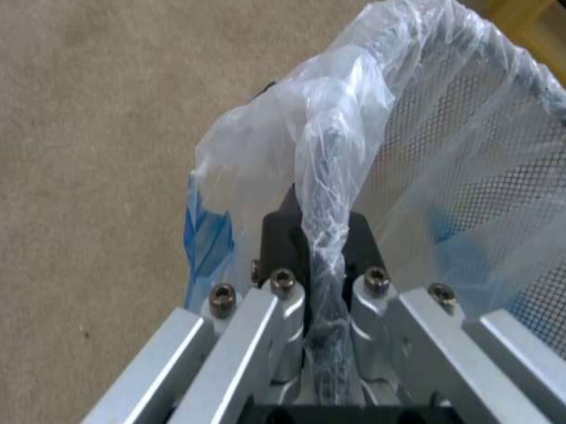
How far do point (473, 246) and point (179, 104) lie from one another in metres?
0.42

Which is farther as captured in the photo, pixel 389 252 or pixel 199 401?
pixel 389 252

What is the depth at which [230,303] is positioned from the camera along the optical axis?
0.300ft

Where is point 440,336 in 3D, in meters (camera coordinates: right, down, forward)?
(0.038, 0.022, 0.071)

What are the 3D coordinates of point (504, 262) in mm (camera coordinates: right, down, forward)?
(155, 27, 208)

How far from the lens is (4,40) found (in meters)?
0.40

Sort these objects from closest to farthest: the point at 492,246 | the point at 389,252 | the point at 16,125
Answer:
the point at 492,246 < the point at 389,252 < the point at 16,125

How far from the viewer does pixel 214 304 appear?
90 millimetres

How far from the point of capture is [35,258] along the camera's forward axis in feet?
1.12

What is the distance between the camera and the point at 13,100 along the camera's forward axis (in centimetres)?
38.0

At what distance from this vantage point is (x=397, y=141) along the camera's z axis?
18.9 cm

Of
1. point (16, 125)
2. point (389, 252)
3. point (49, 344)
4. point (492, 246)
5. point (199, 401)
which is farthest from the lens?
point (16, 125)

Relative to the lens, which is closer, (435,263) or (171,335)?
(171,335)

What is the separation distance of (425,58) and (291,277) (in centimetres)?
11.4

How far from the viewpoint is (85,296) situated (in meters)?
0.35

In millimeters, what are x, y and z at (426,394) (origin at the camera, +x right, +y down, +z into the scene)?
(36, 35, 75)

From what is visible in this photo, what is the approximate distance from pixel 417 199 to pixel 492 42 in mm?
90

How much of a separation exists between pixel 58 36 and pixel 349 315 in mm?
525

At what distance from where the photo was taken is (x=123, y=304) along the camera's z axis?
0.36 meters

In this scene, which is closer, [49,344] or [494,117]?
[494,117]

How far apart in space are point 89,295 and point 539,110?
1.426 ft

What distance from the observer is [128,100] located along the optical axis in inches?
17.31

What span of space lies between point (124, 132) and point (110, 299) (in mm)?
179
